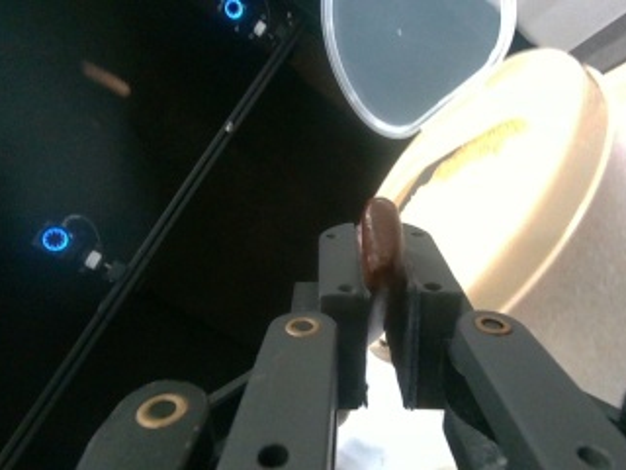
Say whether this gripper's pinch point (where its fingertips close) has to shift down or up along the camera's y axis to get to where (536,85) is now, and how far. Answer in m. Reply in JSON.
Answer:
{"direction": "up", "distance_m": 0.081}

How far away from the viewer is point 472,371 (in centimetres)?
6.3

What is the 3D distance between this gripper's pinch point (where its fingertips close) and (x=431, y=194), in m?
0.205

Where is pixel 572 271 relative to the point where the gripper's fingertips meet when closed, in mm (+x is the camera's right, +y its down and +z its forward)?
(97, 9, 65)

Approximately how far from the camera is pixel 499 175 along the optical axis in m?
0.235

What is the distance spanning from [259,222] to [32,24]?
2.650 ft

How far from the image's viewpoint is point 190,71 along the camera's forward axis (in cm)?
132.3

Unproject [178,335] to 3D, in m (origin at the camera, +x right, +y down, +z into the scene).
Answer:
(-0.381, 0.288, 1.235)

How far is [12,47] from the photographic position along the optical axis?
114.7cm

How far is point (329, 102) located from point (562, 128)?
140.9 cm

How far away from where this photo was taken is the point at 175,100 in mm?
1295

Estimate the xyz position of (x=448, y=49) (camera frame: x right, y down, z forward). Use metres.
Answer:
(0.084, -0.115, 0.258)

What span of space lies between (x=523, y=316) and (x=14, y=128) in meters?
1.312

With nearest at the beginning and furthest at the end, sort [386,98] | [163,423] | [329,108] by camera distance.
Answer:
[163,423] < [386,98] < [329,108]

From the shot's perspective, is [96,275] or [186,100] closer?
[96,275]

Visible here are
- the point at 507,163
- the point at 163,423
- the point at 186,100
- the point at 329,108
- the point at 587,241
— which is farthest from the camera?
the point at 329,108

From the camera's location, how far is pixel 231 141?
1.353 meters

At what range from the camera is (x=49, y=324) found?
111.2cm

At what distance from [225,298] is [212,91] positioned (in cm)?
64.6

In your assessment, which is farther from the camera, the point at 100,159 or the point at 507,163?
the point at 100,159

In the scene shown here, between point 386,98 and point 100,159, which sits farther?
point 100,159

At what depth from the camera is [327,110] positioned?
150.7 centimetres

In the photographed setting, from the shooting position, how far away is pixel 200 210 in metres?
1.289

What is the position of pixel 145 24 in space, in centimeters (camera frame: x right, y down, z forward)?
(-49.7, -62.8, 128.6)

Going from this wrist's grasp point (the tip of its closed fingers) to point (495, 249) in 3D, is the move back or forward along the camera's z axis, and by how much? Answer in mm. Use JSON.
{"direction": "forward", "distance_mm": 57}

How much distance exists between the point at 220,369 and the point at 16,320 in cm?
53.0

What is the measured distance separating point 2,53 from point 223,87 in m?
0.569
